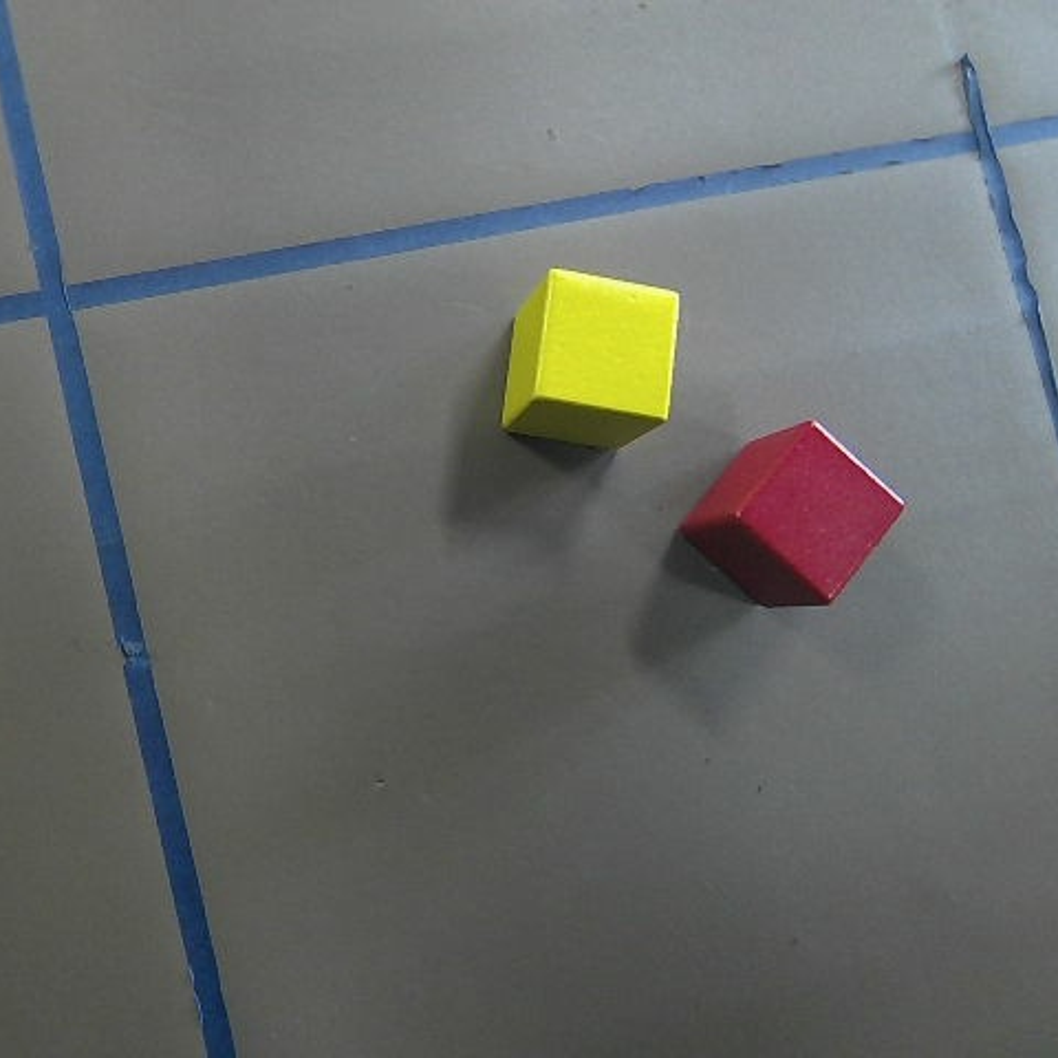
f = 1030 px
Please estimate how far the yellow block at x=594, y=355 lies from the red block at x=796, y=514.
About 3.6 in.
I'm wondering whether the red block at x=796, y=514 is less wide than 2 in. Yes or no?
No.
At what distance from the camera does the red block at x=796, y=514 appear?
It's about 14.4 in away.
